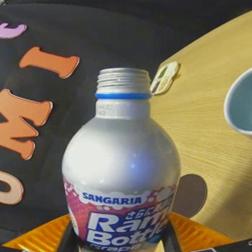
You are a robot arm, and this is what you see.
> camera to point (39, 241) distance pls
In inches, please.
About 3.1 in
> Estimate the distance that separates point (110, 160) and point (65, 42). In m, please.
About 0.745 m
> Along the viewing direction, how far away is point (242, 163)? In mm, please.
About 171 mm
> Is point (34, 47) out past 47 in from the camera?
No
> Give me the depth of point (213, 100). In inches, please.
About 10.4 in
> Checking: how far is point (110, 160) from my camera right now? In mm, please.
About 79 mm
